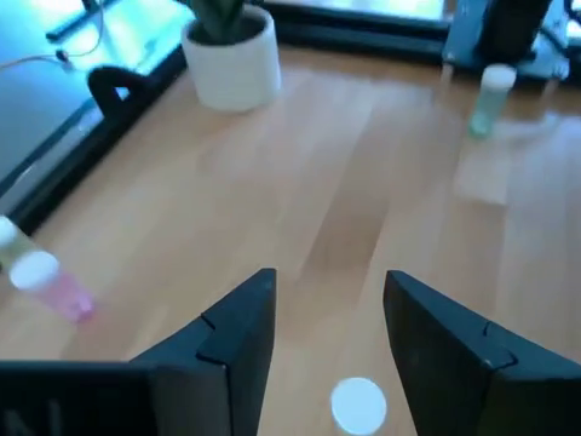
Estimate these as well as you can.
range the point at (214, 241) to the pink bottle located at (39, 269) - 5 inches
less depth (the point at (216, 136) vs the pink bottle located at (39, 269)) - the pink bottle located at (39, 269)
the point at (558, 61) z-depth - 16 inches
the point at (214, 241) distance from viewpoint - 13 inches
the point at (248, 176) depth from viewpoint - 15 inches
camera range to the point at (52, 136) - 76 inches
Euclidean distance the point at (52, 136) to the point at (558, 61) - 83 inches
